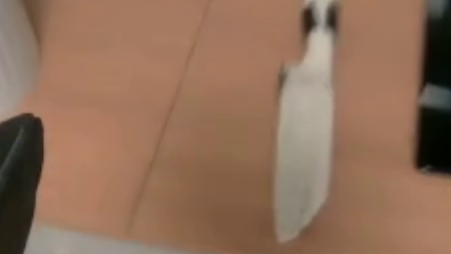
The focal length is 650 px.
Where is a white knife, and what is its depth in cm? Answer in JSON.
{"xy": [302, 143], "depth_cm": 48.8}
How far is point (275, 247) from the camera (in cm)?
45.4
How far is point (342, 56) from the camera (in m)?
0.553
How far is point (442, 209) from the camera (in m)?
0.472
